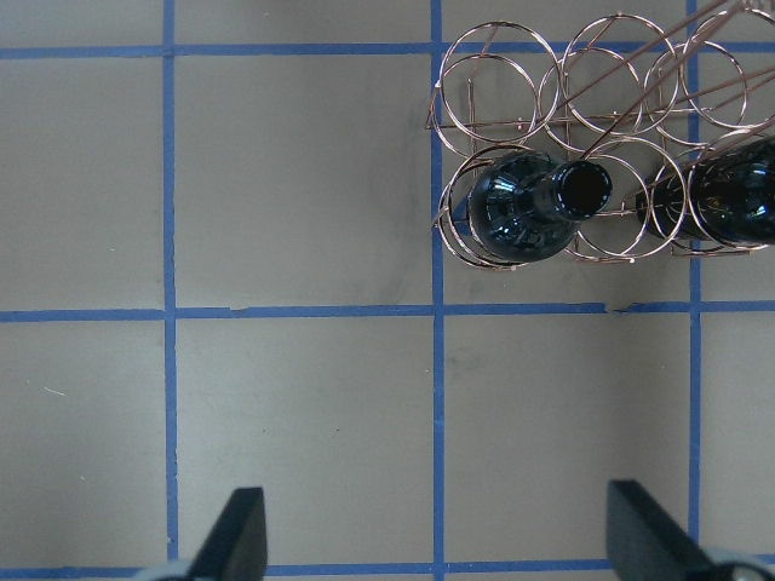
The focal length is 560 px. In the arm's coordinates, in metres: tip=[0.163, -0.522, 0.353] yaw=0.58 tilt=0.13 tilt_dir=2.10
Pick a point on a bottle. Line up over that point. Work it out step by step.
Bottle: at (530, 200)
Where the gripper would land: (402, 368)
Error right in the image ≈ 0.068 m
Error up in the image ≈ 0.113 m
Image right, in the arm's axes = (cos(yaw), sin(yaw)) = (cos(0.58), sin(0.58)) = (0.836, 0.548)
Image up, in the arm's axes = (-sin(yaw), cos(yaw)) = (-0.548, 0.836)
Move = error right × image right + error up × image up = 0.068 × (0.836, 0.548) + 0.113 × (-0.548, 0.836) = (-0.005, 0.132) m
Goal = tip + move = (0.163, -0.522) + (-0.005, 0.132) = (0.158, -0.390) m
Length of the move = √((-0.005)² + 0.132²) = 0.132 m
Lined up before moving (within 0.02 m)? 0.132 ≥ 0.02, so no
